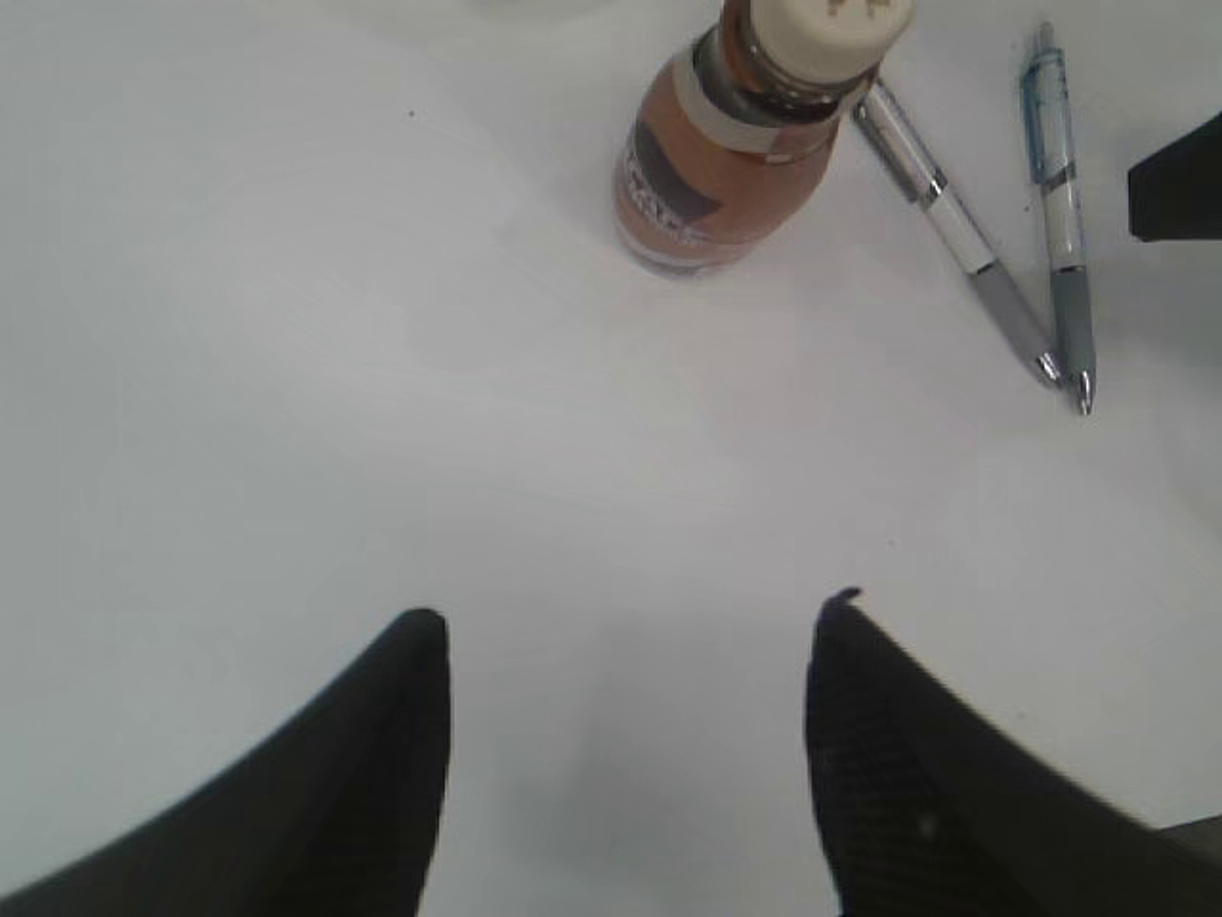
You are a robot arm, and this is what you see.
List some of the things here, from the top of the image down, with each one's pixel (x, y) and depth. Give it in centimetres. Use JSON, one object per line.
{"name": "silver pen", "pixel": [879, 115], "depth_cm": 35.3}
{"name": "brown spice bottle", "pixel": [739, 128], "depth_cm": 23.2}
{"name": "silver pen", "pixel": [1049, 134], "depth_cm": 36.4}

